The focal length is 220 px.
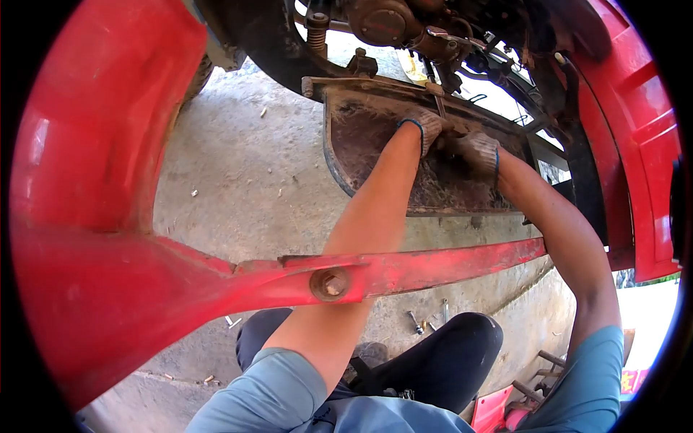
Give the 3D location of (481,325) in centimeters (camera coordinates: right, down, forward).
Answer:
(24.4, 21.2, 31.9)

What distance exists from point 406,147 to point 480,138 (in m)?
0.132

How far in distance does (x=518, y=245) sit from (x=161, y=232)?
0.851 metres

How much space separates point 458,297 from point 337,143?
732 millimetres

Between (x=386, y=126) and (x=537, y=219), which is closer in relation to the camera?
(x=537, y=219)

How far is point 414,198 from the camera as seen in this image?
40.5 cm

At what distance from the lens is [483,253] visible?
0.167 meters

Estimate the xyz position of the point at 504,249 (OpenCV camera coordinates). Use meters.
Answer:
(0.156, 0.038, 0.182)

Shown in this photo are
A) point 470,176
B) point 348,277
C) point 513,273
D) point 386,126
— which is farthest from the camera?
point 513,273

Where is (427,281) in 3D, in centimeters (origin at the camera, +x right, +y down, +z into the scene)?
(5.5, 4.9, 14.5)

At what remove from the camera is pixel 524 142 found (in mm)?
544

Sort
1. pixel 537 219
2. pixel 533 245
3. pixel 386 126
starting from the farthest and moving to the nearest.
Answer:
pixel 386 126
pixel 537 219
pixel 533 245

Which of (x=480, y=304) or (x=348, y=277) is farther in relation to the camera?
(x=480, y=304)

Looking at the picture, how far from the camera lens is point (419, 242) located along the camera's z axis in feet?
2.384

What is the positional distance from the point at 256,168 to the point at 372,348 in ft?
2.205

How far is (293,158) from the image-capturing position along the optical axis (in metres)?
0.663

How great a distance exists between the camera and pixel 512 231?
35.56 inches

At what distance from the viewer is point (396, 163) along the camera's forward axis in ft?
1.019

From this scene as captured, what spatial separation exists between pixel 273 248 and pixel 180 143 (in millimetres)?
497

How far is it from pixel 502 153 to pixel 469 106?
276 mm

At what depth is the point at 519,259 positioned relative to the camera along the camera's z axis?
194 millimetres

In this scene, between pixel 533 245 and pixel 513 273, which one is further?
pixel 513 273

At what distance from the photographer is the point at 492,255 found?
0.173 metres
